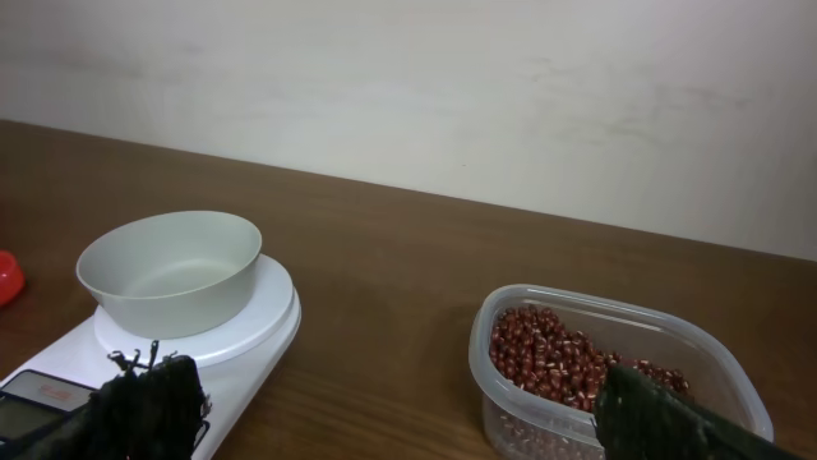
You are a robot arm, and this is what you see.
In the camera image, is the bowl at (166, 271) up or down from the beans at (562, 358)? Up
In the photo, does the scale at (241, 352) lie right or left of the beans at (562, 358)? Left
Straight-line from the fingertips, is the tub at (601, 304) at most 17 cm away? Nope
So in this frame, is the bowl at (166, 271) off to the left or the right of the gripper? Left
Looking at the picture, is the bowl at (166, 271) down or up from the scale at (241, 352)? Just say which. Up
